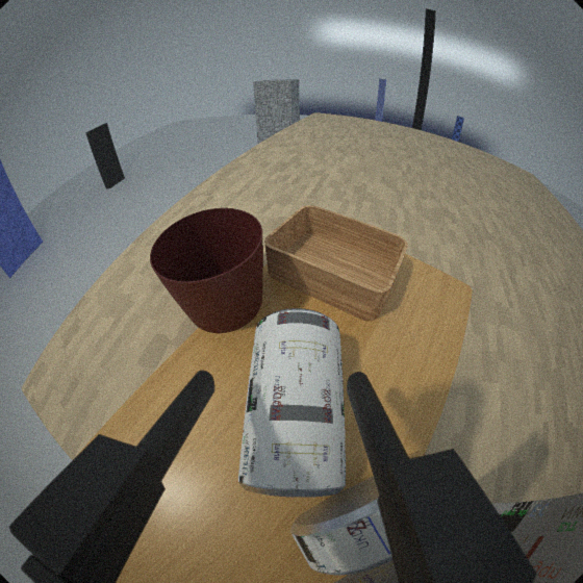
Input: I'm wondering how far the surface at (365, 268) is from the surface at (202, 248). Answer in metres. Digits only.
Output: 0.186
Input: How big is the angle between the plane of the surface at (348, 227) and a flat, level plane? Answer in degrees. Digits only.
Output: 90
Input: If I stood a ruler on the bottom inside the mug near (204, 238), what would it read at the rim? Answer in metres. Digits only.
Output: 0.080
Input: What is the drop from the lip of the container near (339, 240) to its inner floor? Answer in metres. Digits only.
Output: 0.041
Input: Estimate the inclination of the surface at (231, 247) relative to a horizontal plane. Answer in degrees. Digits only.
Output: 84
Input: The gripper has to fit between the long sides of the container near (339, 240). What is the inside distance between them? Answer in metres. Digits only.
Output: 0.089
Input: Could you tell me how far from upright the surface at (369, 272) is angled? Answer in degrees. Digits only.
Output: 90
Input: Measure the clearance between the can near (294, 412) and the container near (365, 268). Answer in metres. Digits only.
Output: 0.045
